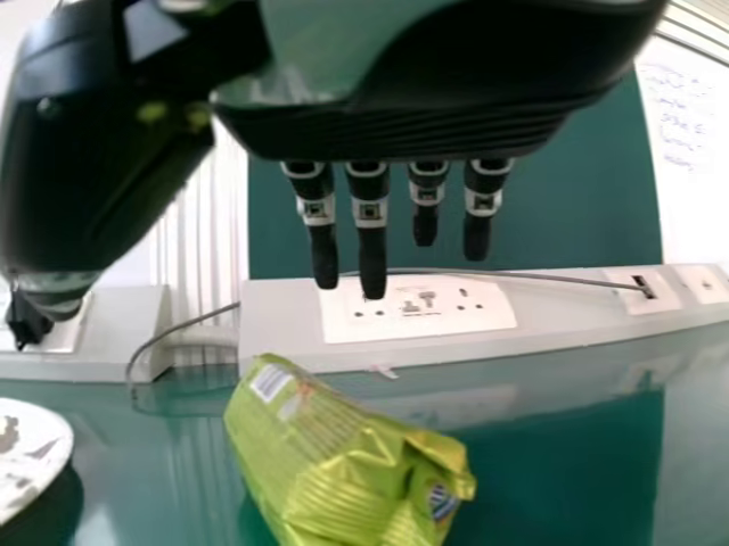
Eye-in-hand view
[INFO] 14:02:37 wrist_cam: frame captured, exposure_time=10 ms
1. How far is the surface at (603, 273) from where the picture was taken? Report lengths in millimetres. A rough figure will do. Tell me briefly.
The depth is 596 mm.
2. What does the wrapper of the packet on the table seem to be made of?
Shiny, crinkly plastic or foil
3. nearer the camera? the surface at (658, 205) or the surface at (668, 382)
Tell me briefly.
Looks like the surface at (668, 382).
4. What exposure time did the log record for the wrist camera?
10 ms
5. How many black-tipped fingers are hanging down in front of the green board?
There are four black-tipped fingers hanging down there.
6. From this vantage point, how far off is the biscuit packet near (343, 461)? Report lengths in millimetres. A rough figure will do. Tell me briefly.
Its depth is about 100 mm.
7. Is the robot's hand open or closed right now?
The hand looks open, with its fingers extended and nothing held in them.
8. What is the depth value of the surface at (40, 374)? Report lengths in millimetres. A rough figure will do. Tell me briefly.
Looks like 371 mm.
